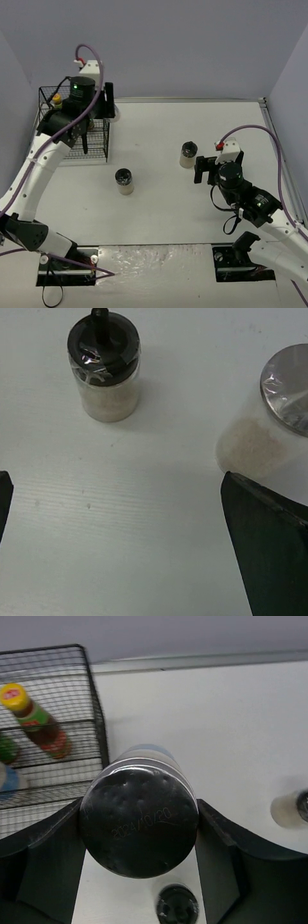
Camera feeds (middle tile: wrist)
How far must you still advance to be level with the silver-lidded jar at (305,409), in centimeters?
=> The silver-lidded jar at (305,409): 7.2 centimeters.
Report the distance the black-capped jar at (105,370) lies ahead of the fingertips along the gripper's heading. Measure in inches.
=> Close to 5.6 inches.
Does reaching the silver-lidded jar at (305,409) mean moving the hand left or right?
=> The answer is right.
